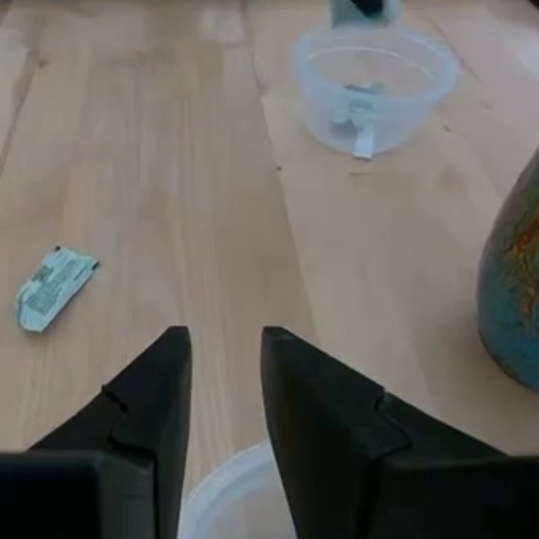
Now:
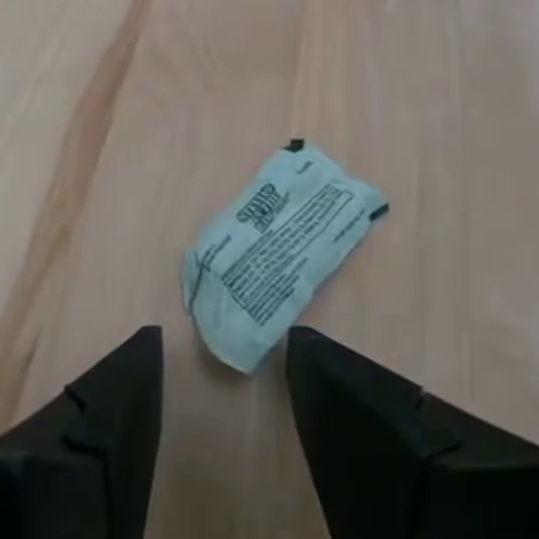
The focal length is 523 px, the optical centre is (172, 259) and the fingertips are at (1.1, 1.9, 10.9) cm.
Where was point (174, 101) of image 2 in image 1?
[5, 240]
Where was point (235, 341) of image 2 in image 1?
[34, 321]
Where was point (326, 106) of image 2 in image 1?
[73, 228]
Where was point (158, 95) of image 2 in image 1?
out of view
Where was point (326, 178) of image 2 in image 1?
[69, 258]
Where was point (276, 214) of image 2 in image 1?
[48, 276]
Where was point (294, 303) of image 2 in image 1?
[59, 304]
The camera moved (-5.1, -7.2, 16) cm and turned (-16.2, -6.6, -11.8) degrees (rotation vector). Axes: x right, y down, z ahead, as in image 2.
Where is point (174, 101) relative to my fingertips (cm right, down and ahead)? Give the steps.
Match in image 1: (5, 240)
Lens distortion: small
With the camera's turn undone = (5, 240) rotated by (16.2, 6.6, 11.8) degrees = (84, 61)
Shift in x = 84 - 174 = -90 px
Pixels from centre = 84 - 172 = -88 px
Depth = (focal length × move right - pixels from centre × move ahead) / shift = (523 × (-5.1) - (-88) × 16) / (-90) = (-2667.3 - (-1408)) / (-90) = -1259.3 / (-90) = 14.0 cm
Right of the camera = (x - centre x) × depth / focal length = (174 - 172) × 14.0 / 523 = 0.1 cm
Down from the camera = (y - centre y) × depth / focal length = (101 - 259) × 14.0 / 523 = -4.2 cm
Offset = (right, down, depth) - fingertips = (0.1, -4.2, 14.0) - (1.1, 1.9, 10.9) = (-1.0, -6.1, 3.1) cm
Between the fingers? no
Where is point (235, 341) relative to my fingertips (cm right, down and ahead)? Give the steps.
Match in image 1: (34, 321)
Lens distortion: small
With the camera's turn undone = (34, 321) rotated by (16.2, 6.6, 11.8) degrees = (101, 150)
Shift in y = 150 - 341 = -191 px
Pixels from centre = 150 - 259 = -109 px
Depth = (focal length × move down - pixels from centre × move ahead) / shift = (523 × (-7.2) - (-109) × 16) / (-191) = (-3765.6 - (-1744)) / (-191) = -2021.6 / (-191) = 10.6 cm
Right of the camera = (x - centre x) × depth / focal length = (235 - 172) × 10.6 / 523 = 1.3 cm
Down from the camera = (y - centre y) × depth / focal length = (341 - 259) × 10.6 / 523 = 1.7 cm
Offset = (right, down, depth) - fingertips = (1.3, 1.7, 10.6) - (1.1, 1.9, 10.9) = (0.2, -0.2, -0.3) cm
Between the fingers? yes
